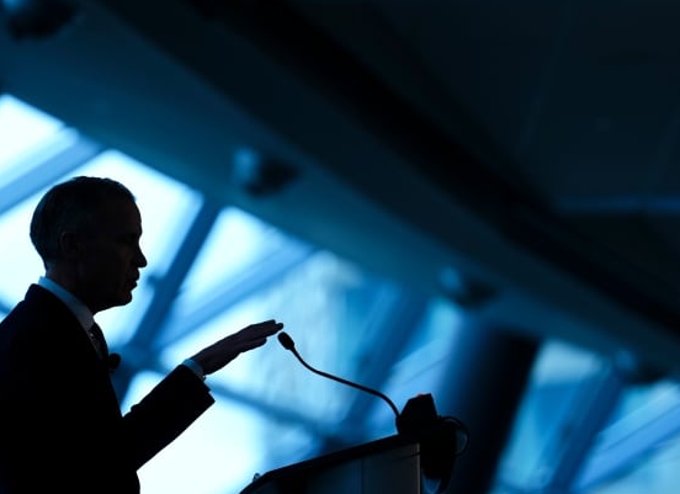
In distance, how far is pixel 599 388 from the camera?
96.4 feet

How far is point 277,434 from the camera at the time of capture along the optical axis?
73.9 ft

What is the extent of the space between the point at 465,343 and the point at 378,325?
36.7 inches

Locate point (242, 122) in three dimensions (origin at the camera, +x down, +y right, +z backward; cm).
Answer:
(-75, -59, -1452)

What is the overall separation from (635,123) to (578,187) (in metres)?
1.49

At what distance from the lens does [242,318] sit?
21544mm

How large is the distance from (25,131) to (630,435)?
15.2 m

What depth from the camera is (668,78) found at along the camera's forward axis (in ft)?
52.1

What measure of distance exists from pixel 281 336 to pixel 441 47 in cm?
1042

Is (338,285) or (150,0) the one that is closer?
(150,0)

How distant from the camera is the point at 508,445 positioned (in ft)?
79.0

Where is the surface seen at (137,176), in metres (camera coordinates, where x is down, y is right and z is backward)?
(-0.56, -1.61, -19.15)

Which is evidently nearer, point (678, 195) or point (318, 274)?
point (678, 195)

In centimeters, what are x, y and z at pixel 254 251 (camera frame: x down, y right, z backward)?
(4, -76, -2153)

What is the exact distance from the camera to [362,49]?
15115 millimetres

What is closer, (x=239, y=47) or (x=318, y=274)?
(x=239, y=47)

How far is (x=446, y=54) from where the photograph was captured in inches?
631

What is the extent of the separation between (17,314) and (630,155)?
1229 cm

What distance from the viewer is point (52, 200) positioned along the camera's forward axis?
537 cm

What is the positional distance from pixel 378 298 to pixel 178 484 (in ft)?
13.2

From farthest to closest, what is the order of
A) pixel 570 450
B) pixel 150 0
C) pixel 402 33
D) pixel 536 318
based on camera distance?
pixel 570 450 > pixel 536 318 > pixel 402 33 > pixel 150 0

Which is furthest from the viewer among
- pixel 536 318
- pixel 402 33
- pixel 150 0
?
pixel 536 318

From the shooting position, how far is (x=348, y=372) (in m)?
24.2
